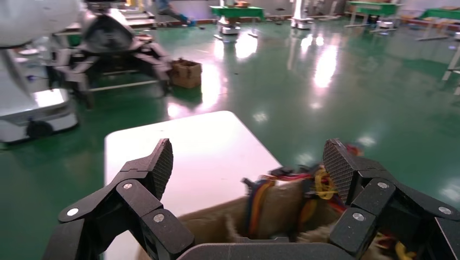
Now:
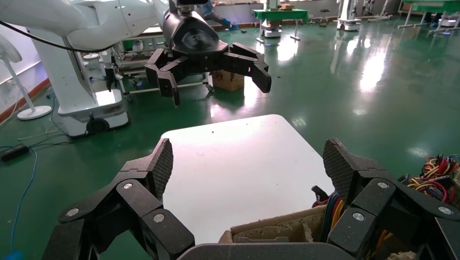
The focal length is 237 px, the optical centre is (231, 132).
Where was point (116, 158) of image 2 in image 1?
[64, 163]
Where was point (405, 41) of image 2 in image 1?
[351, 40]
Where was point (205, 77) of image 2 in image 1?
[162, 75]
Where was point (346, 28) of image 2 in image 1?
[300, 26]
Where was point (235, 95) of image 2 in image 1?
[192, 92]
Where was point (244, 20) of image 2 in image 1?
[202, 16]
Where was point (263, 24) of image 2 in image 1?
[221, 20]
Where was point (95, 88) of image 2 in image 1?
[35, 87]
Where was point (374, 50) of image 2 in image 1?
[325, 47]
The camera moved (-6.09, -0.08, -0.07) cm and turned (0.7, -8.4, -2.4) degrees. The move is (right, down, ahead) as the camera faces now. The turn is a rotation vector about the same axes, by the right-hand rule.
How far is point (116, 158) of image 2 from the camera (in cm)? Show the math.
Match in image 1: (64, 163)
Lens distortion: small
Without the rotation = (64, 163) rotated by (-0.7, 8.4, 2.4) degrees = (110, 157)
Disparity in x = 110 - 116 = -6 px, too small to triangulate
Depth by eye: about 208.1 cm
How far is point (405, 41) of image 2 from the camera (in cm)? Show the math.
Match in image 1: (351, 40)
Lens distortion: small
Without the rotation = (351, 40) rotated by (-0.7, 8.4, 2.4) degrees = (402, 41)
Disparity in x = 402 - 405 = -3 px, too small to triangulate
Depth by eye: about 484.1 cm
